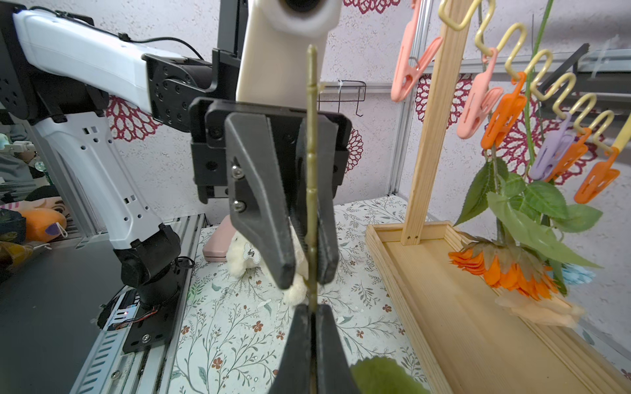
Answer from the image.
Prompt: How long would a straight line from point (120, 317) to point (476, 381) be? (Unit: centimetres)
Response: 62.2 centimetres

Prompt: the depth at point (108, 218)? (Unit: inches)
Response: 13.6 inches

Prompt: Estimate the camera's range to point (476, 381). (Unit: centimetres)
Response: 33.1 centimetres

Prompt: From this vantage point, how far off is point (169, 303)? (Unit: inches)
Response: 17.0 inches

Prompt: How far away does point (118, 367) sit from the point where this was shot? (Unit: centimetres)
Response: 34.5 centimetres

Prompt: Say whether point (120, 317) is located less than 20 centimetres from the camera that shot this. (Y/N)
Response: N

